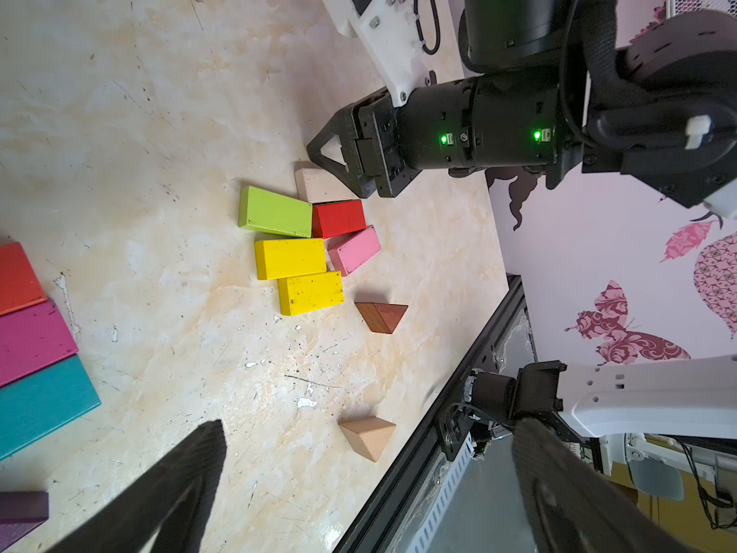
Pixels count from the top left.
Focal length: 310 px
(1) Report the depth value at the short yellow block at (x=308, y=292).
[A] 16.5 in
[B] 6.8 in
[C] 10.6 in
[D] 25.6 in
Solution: C
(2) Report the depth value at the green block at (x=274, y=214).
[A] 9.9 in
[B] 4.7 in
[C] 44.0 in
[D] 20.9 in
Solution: A
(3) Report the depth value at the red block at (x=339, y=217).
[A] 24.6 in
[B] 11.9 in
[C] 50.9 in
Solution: B
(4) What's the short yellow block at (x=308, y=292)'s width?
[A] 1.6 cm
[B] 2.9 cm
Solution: B
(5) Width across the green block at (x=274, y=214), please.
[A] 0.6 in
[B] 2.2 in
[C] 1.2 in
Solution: C
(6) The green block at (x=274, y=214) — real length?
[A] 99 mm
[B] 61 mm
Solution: B
